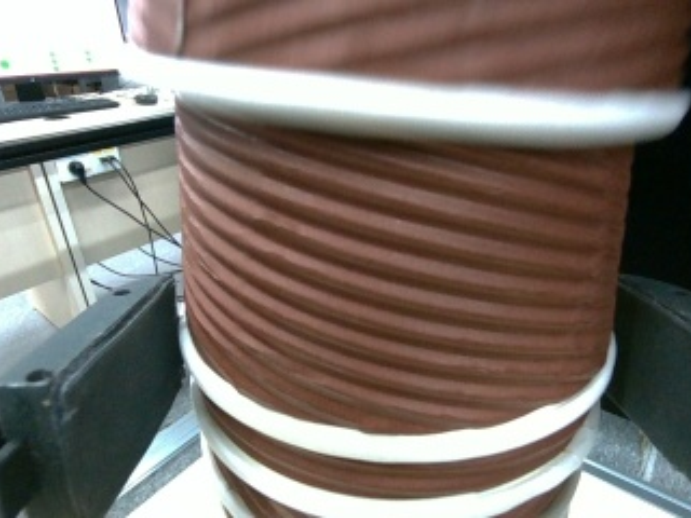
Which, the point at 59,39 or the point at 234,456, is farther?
the point at 59,39

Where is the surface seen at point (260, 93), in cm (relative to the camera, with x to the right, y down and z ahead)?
(-1.0, -1.9, 5.4)

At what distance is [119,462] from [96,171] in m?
1.47

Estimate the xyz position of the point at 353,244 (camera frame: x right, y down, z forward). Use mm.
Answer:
(1, -2, 51)

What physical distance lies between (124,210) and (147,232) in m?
0.19

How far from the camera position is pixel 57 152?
827 mm

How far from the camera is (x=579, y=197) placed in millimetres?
53

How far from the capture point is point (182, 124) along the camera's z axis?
6.3 cm

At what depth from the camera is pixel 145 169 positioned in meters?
1.48

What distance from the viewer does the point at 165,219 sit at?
1.58 metres

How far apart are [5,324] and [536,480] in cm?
211.3

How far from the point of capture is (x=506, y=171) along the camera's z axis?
4.9 centimetres

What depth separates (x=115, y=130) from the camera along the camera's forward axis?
90.7cm

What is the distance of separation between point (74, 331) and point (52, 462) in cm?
1.9

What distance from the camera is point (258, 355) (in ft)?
0.20

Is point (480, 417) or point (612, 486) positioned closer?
point (480, 417)

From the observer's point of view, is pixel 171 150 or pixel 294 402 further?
pixel 171 150

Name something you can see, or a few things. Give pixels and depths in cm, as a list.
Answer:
- keyboard [24,106]: 143.1 cm
- ribbed cup [402,281]: 5.2 cm
